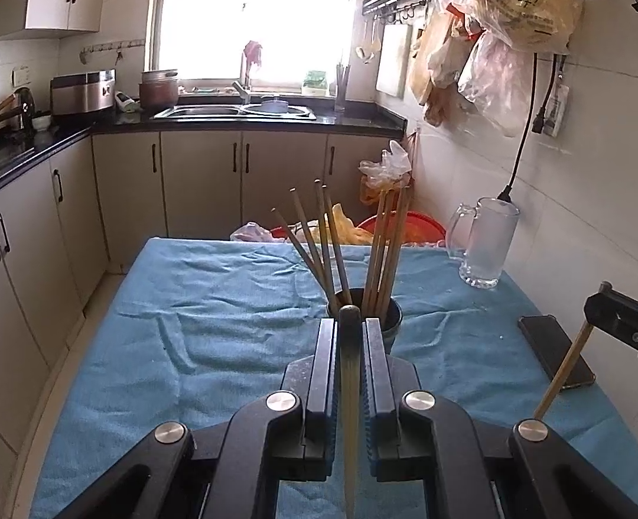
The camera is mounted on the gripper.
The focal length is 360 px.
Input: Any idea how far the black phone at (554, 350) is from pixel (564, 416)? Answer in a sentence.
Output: A string stretched from the black phone at (554, 350) to pixel (564, 416) would measure 12.9 cm.
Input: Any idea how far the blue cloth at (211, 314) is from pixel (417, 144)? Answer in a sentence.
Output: A string stretched from the blue cloth at (211, 314) to pixel (417, 144) would measure 116.3 cm.
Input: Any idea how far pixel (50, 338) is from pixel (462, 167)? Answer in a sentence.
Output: A string stretched from pixel (50, 338) to pixel (462, 167) would measure 158.9 cm.
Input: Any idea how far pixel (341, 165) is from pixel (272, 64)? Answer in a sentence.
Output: A string stretched from pixel (341, 165) to pixel (272, 64) would measure 85.2 cm.
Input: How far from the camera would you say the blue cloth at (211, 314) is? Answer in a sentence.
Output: From the viewpoint of this photo, the blue cloth at (211, 314) is 50.2 cm away.
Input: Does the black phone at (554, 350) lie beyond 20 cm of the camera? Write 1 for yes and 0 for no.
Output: 1
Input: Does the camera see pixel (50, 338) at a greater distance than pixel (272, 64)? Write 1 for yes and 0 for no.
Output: 0
